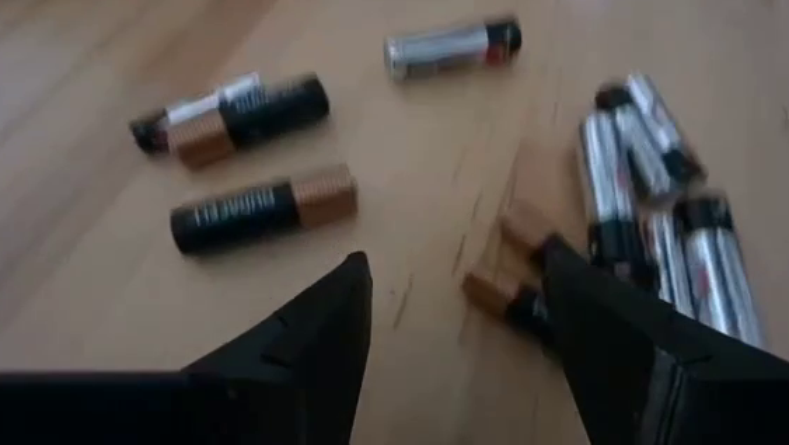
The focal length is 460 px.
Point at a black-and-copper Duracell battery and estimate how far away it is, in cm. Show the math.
Position in the image: (304, 201)
Endpoints: (172, 234), (354, 189)
Apparent span = sqrt((354 - 172)**2 + (234 - 189)**2) = 187 px
Actual span ~ 4.8 cm
Distance from the camera = focal length * actual span / apparent span = 460 * 4.8 / 187 = 11.8 cm
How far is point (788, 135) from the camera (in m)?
0.154
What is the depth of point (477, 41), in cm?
16.0
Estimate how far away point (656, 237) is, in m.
0.121
